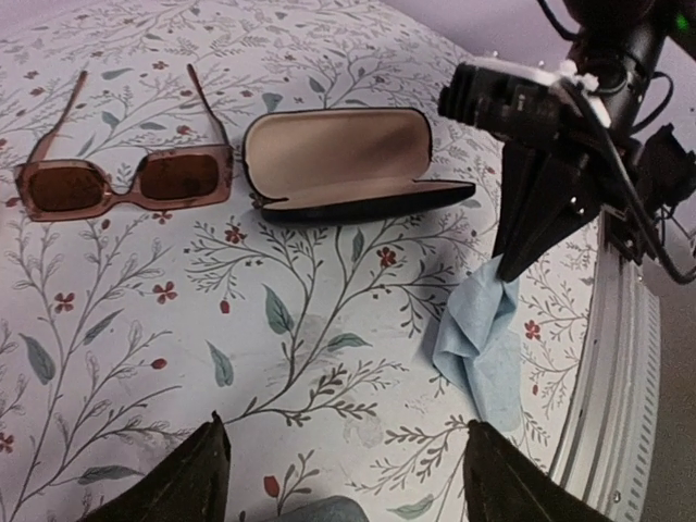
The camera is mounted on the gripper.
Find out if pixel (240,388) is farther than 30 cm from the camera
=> no
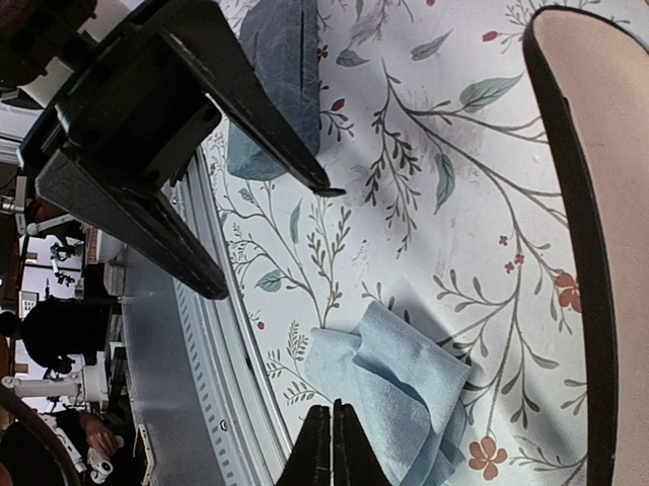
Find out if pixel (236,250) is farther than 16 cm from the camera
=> yes
